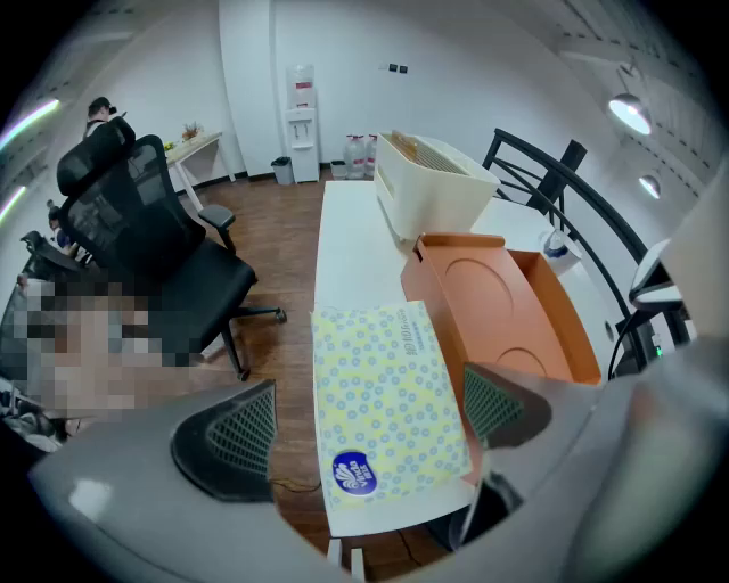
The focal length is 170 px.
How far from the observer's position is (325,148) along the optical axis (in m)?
1.763

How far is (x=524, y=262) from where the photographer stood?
23.0 cm

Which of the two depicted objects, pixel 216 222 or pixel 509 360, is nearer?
pixel 509 360

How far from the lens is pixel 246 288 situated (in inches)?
20.62

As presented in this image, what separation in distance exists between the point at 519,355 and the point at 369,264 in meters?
0.209

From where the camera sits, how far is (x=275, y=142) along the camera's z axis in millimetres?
1478

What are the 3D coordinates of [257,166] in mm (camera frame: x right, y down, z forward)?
(-1346, -1519, 1657)

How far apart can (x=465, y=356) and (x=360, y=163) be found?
225.5 centimetres

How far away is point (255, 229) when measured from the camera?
125.9 centimetres

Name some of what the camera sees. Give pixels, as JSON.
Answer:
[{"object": "tissue pack", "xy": [387, 400]}]

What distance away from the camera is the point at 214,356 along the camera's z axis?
2.337 ft

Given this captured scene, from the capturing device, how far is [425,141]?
27.1cm

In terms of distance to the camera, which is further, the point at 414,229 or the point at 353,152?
the point at 353,152

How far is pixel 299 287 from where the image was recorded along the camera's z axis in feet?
3.269

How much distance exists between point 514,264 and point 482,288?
3.46 inches

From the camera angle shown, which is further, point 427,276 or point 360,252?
point 360,252

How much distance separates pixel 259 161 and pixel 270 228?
48.03 inches

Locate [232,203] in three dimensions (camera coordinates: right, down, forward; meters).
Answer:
(-1.447, -0.931, 1.474)
